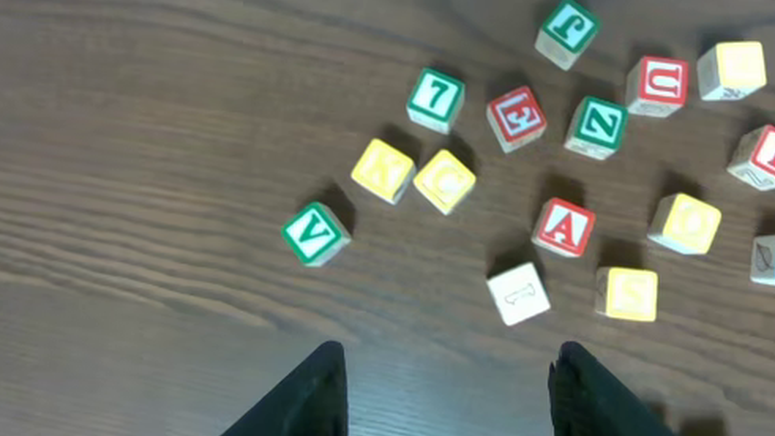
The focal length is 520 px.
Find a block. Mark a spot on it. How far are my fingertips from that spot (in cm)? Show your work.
Where the fingertips would meet: pixel (441, 371), depth ~ 9.5 cm
Block: pixel (685, 221), depth ~ 32.0 cm
Ahead = object depth - fingertip depth = 32.0 - 9.5 = 22.5 cm
Right of the fingertips ~ 15.1 cm
Down from the fingertips ~ -1.4 cm
Total distance = sqrt(ahead**2 + right**2 + down**2) = sqrt(22.5**2 + 15.1**2 + (-1.4)**2) = 27.1 cm
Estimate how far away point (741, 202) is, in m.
0.35
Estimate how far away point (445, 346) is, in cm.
34.2
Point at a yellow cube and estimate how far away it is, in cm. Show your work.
Position in the image: (444, 182)
Opposite edges: (427, 199), (462, 164)
Span in pixels = sqrt((462 - 427)**2 + (199 - 164)**2) = 49 px
Physical span ~ 3.1 cm
Depth = focal length * physical span / span in pixels = 520 * 3.1 / 49 = 32.9 cm
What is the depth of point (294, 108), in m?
0.37
